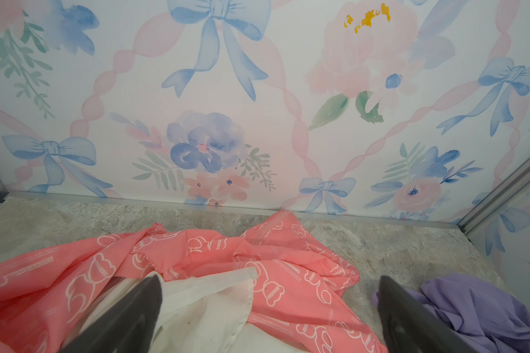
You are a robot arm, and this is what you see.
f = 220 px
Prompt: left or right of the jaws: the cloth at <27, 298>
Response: left

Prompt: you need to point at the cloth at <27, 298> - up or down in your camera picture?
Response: down

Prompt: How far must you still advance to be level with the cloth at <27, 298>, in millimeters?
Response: ~96 mm

